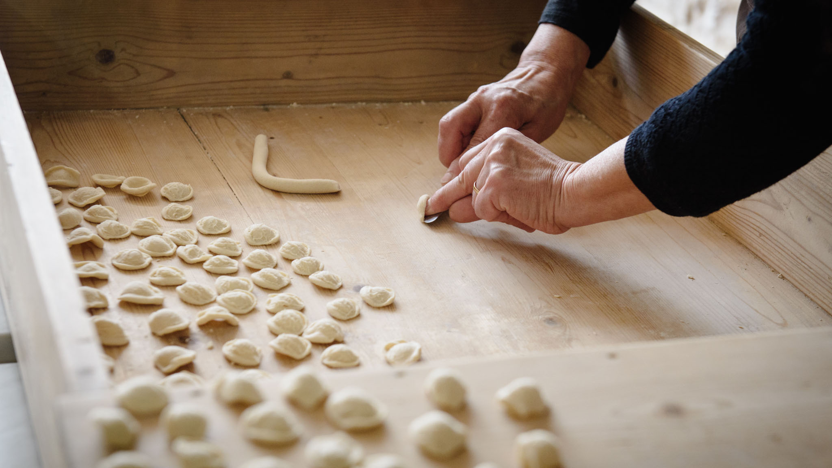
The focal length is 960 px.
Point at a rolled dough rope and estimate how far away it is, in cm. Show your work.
Pixel: (284, 181)
Edges: (252, 159), (339, 191)
Size in pixels = √((339 - 252)² + (191 - 159)²) = 93 px
Physical size ≈ 8.5 cm
Depth = focal length · physical size / size in pixels = 960 · 8.5 / 93 = 87.7 cm
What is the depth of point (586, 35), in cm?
96.9
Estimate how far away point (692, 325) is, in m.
0.761
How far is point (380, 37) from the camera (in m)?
1.042
